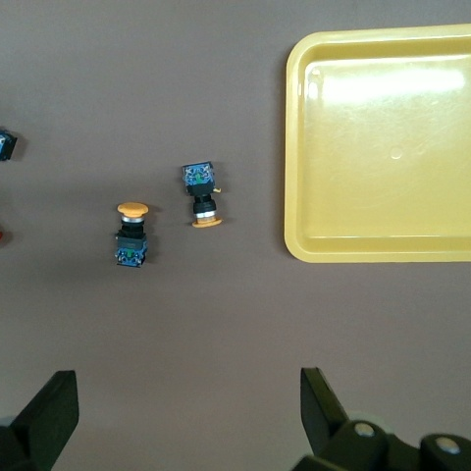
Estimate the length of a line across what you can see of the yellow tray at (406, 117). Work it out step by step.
Actual span ≈ 26.2 cm
Edges: (405, 28), (405, 261)
Span in the image = 261 − 28 = 233 px
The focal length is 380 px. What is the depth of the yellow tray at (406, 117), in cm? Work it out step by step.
Depth = focal length × actual span ÷ span in the image = 380 × 26.2 ÷ 233 = 42.7 cm
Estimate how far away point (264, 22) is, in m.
0.432
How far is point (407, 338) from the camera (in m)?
0.522
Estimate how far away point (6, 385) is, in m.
0.599
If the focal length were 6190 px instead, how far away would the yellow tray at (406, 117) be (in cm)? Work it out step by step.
Depth = focal length × actual span ÷ span in the image = 6190 × 26.2 ÷ 233 = 696.0 cm
